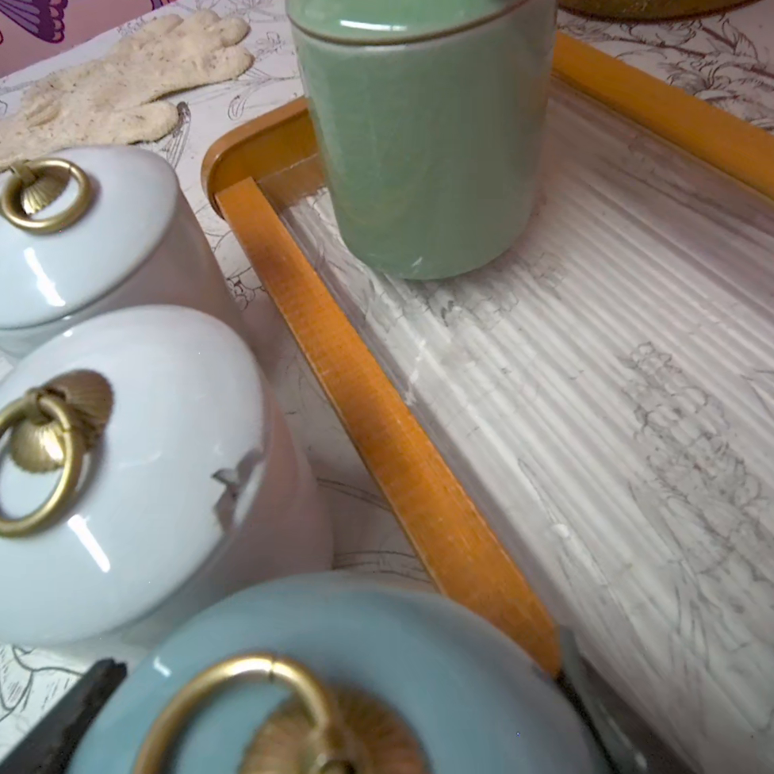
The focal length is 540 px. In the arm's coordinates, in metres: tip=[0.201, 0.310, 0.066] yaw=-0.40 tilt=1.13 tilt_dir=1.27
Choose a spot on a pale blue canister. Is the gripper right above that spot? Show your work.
Pale blue canister: at (214, 745)
Spot straight below the gripper: (340, 692)
Error right in the image ≈ -0.006 m
Error up in the image ≈ -0.011 m
Image right, in the arm's axes = (cos(yaw), sin(yaw)) = (cos(-0.40), sin(-0.40)) = (0.921, -0.389)
Image up, in the arm's axes = (-sin(yaw), cos(yaw)) = (0.389, 0.921)
Move = error right · image right + error up · image up = -0.006 · (0.921, -0.389) + (-0.011) · (0.389, 0.921) = (-0.010, -0.008) m
Target = tip + move = (0.201, 0.310) + (-0.010, -0.008) = (0.191, 0.302) m
Length of the move = √((-0.010)² + (-0.008)²) = 0.013 m
Lined up (within 0.02 m)? 0.013 < 0.02, so yes
